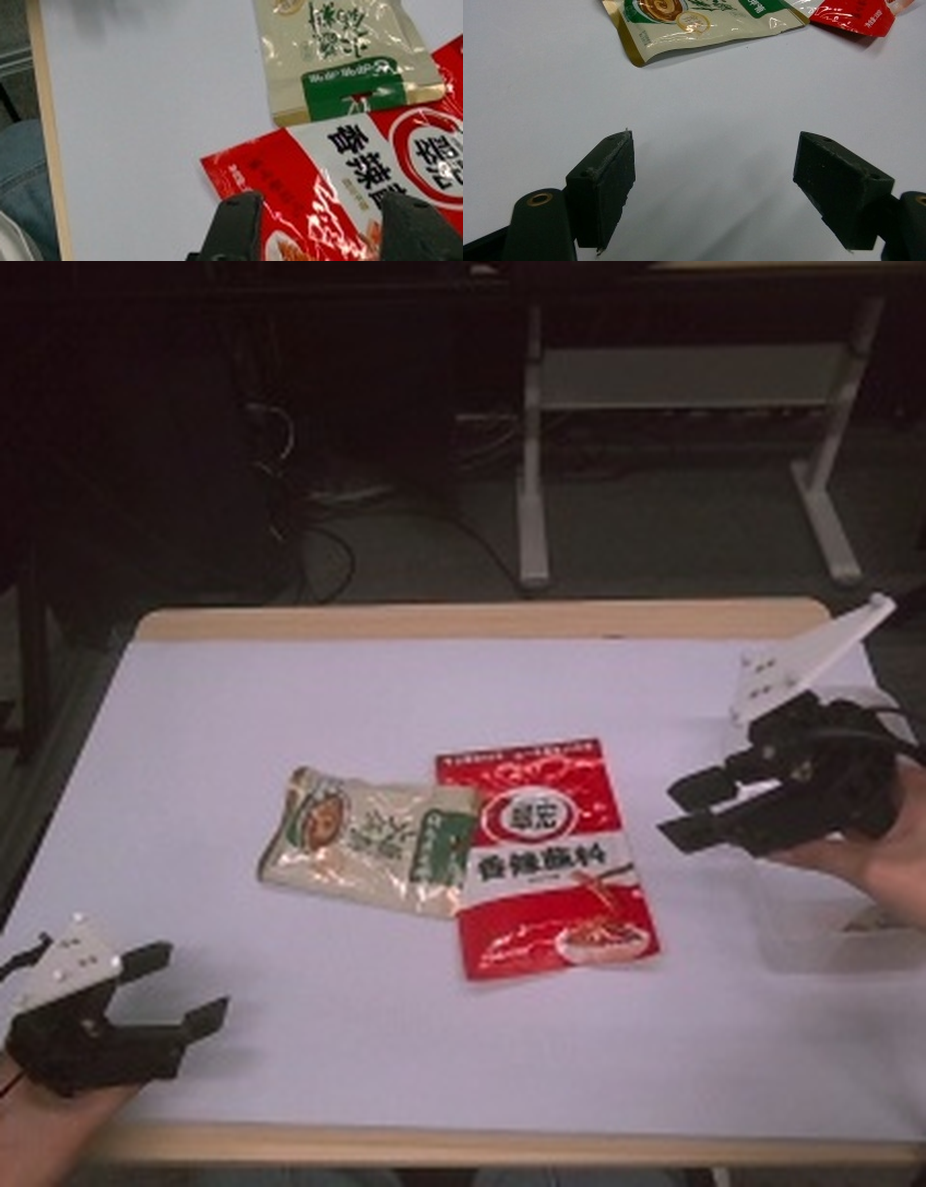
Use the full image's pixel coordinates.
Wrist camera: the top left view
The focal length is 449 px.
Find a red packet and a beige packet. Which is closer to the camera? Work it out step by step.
Red packet: at (459, 167), depth ~ 31.3 cm
Beige packet: at (340, 33), depth ~ 36.4 cm
Compare the depths: 31.3 < 36.4
Closer: red packet
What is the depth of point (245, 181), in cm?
30.4
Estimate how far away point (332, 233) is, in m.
0.283
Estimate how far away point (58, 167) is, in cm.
35.0
